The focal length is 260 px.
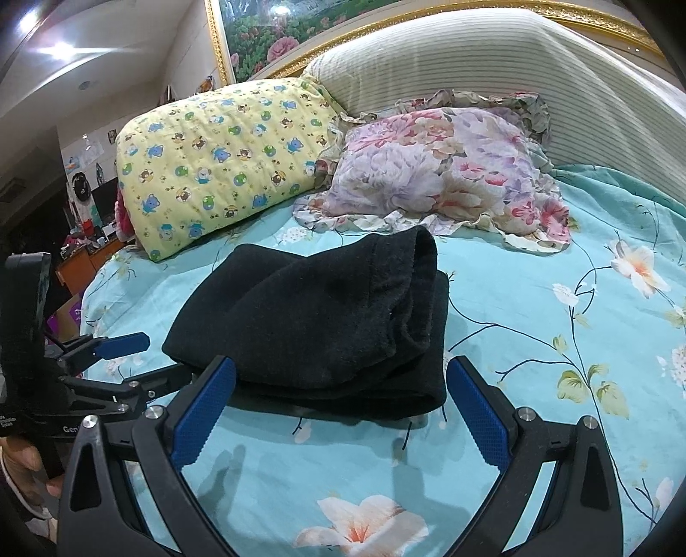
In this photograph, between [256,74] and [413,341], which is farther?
[256,74]

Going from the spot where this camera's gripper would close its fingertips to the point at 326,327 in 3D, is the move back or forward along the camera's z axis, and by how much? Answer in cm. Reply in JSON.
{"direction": "forward", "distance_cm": 4.8}

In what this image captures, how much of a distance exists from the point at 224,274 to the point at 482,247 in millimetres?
302

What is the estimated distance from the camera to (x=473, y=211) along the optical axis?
0.33 m

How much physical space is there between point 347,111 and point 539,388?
2.090ft

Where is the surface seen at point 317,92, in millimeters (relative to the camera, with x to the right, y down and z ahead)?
(-57, -464, 521)

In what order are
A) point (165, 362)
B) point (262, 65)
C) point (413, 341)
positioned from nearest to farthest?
point (413, 341) → point (165, 362) → point (262, 65)

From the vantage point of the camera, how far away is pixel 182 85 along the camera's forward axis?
135.2 centimetres

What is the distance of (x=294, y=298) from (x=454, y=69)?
0.48m

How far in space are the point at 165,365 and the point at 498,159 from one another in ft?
1.72

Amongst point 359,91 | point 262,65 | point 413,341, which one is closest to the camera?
point 413,341

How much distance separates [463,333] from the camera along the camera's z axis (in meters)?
0.21

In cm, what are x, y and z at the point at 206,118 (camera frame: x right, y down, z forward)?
(-28.2, -34.6, 42.3)

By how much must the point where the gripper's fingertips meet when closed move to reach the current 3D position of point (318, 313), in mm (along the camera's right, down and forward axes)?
(-16, -15, 53)

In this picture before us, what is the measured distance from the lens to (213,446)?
0.17 meters

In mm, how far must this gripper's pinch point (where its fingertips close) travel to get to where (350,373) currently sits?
27

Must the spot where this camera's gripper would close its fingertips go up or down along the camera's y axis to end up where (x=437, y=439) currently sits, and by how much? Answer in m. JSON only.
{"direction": "down", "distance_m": 0.068}

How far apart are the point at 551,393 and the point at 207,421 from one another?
0.22 m

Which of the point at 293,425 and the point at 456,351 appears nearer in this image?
the point at 293,425

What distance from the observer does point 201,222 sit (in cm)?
43.4

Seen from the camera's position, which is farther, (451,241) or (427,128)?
(427,128)

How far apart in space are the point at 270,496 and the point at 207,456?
0.07m

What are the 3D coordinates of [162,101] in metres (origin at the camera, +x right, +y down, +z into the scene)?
(-1.744, -1.782, 1.672)

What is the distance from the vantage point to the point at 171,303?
13.72 inches

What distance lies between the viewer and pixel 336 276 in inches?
7.30

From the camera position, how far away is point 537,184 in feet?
0.97

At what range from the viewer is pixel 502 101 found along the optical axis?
0.986 ft
